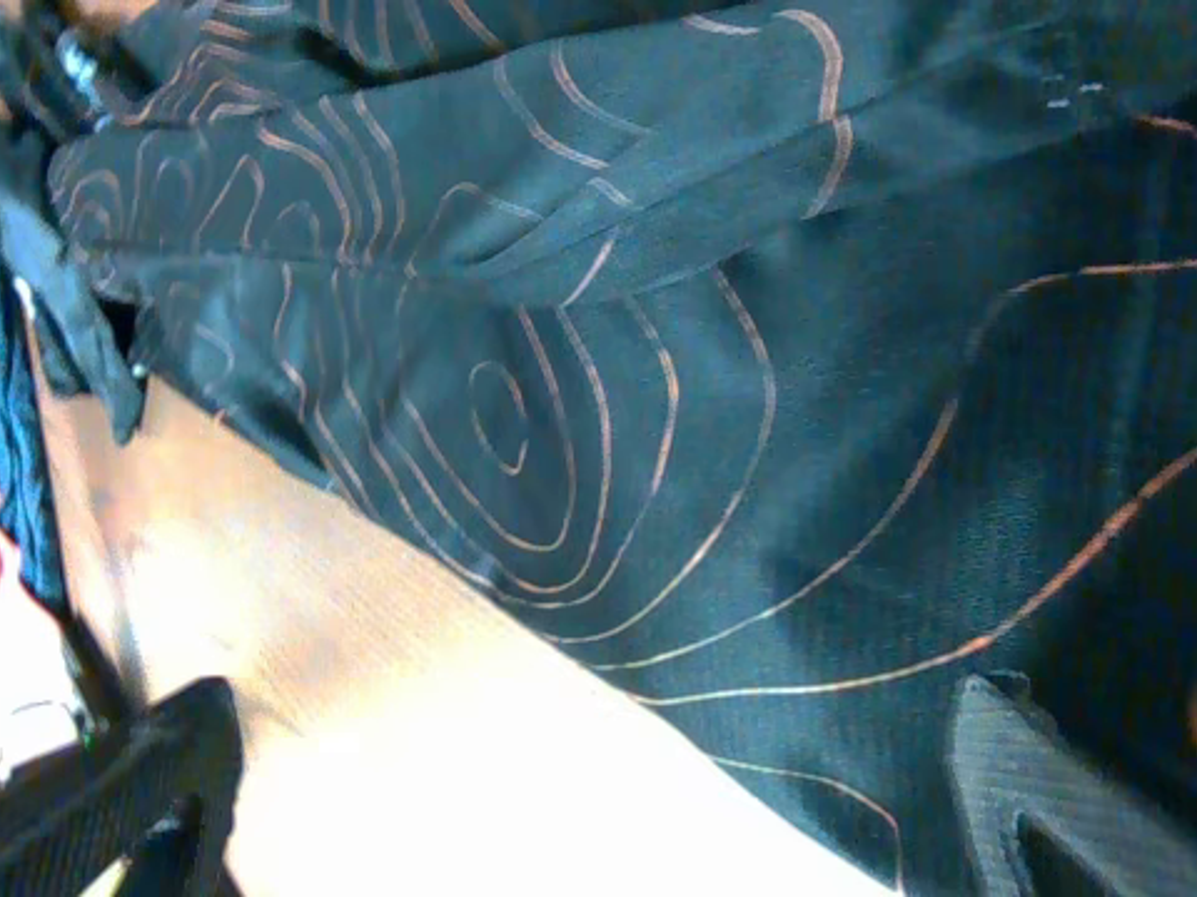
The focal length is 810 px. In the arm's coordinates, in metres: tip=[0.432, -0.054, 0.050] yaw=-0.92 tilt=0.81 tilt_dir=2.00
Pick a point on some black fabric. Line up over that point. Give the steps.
Black fabric: pixel (801, 320)
Where the gripper would land: (783, 625)
Error right in the picture ≈ -0.003 m
Error up in the picture ≈ 0.045 m
Picture right, in the arm's axes = (cos(yaw), sin(yaw)) = (cos(-0.92), sin(-0.92)) = (0.606, -0.796)
Picture up, in the arm's axes = (-sin(yaw), cos(yaw)) = (0.796, 0.606)
Move = error right · picture right + error up · picture up = -0.003 · (0.606, -0.796) + 0.045 · (0.796, 0.606) = (0.034, 0.030) m
Target = tip + move = (0.432, -0.054) + (0.034, 0.030) = (0.466, -0.024) m
Length of the move = √(0.034² + 0.030²) = 0.045 m
Lined up to begin with (within 0.02 m)? 0.045 ≥ 0.02, so no
